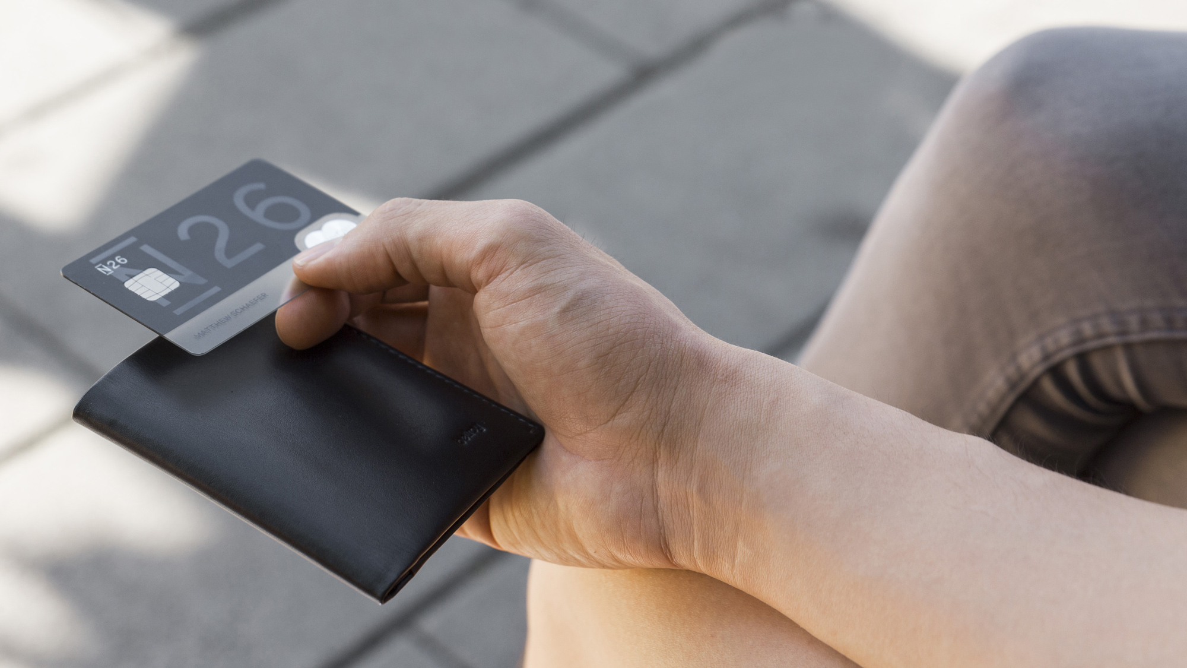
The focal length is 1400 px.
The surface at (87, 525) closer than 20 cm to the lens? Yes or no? No.
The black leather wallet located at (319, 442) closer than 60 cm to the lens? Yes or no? Yes.
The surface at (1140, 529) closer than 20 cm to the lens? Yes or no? No.
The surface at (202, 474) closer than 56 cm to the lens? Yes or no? Yes.
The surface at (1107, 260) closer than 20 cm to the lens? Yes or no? No.
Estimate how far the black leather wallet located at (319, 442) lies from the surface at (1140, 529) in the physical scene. Around 17.0 cm, point to point.
